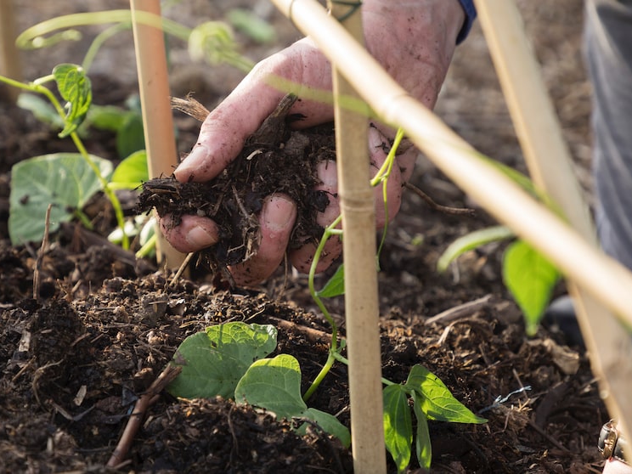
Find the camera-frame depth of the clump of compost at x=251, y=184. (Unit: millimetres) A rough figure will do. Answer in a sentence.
The camera sees the clump of compost at x=251, y=184 at a depth of 638 millimetres.
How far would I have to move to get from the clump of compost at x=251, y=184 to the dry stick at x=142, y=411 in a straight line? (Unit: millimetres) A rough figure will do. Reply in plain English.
Straight-line distance, the clump of compost at x=251, y=184 to the dry stick at x=142, y=411: 141 millimetres.
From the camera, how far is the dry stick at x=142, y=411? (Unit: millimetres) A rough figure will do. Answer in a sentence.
The distance from the camera to the dry stick at x=142, y=411 is 567 millimetres.
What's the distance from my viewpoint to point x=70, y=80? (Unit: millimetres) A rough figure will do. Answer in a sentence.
Point x=70, y=80 appears at a camera distance of 669 millimetres.
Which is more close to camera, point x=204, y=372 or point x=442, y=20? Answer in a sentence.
Point x=204, y=372 and point x=442, y=20 differ in depth, and the closer of them is point x=204, y=372.
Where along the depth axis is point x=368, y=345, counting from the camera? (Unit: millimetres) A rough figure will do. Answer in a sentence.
Along the camera's viewing axis, point x=368, y=345 is 513 millimetres out.
